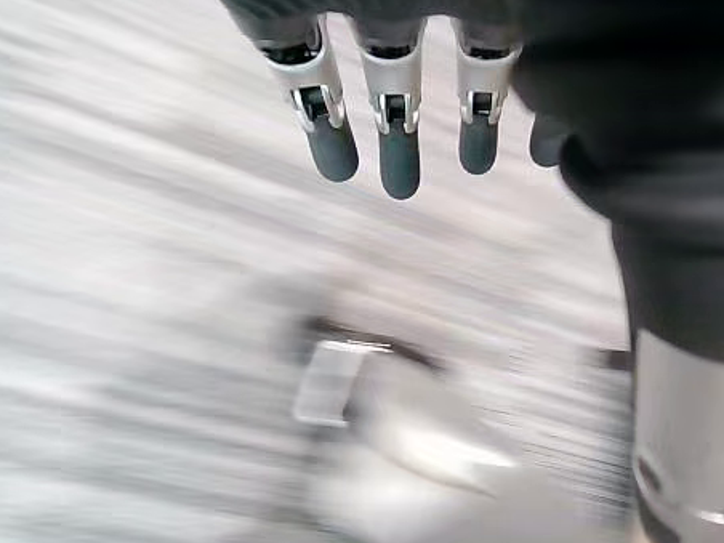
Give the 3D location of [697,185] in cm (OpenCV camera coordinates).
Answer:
(3.4, -0.9, 4.5)

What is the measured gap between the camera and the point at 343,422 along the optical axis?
489 millimetres

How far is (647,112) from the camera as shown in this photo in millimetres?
45

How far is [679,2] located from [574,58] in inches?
0.44

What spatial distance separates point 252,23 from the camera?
93 mm

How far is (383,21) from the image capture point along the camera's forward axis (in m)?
0.082

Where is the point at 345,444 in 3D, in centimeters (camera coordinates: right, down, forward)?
(-1.4, 16.9, 48.8)

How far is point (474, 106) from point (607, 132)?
108 mm

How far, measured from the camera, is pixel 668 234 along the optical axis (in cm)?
4.9

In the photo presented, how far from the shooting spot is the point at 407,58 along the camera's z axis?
0.437ft

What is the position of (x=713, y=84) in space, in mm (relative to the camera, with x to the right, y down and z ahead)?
(33, -18, 40)

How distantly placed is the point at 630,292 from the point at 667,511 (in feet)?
0.122

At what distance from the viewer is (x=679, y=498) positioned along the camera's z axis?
6.7 centimetres

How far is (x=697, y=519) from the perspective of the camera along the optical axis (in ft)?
0.217

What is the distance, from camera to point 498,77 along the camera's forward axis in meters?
0.135
